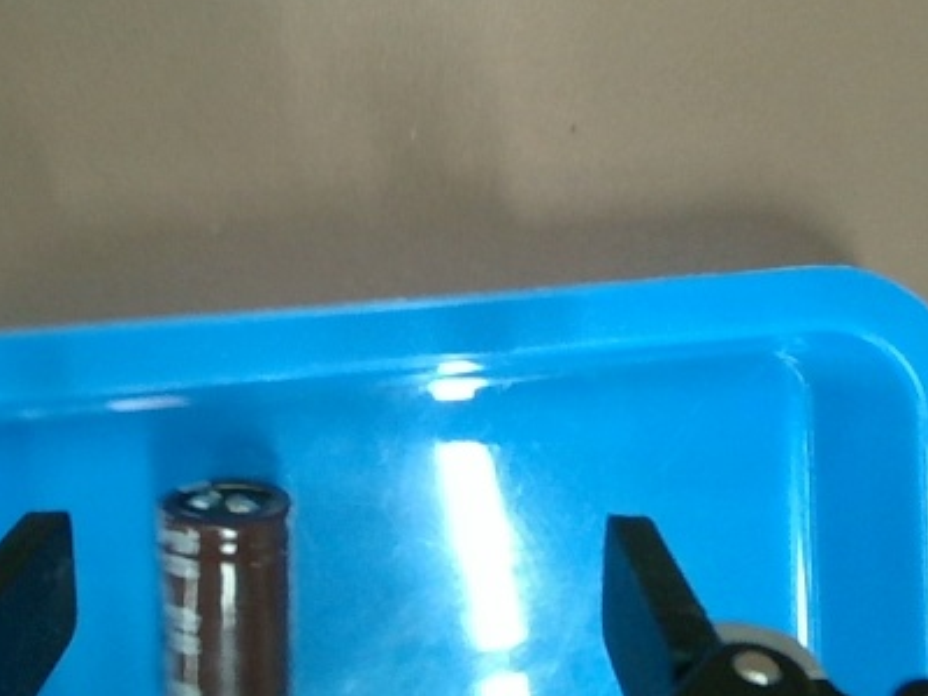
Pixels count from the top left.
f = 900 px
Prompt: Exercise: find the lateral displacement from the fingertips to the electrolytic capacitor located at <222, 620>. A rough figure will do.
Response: 3 cm left.

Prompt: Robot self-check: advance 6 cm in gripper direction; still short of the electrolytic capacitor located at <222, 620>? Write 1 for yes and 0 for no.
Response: 0

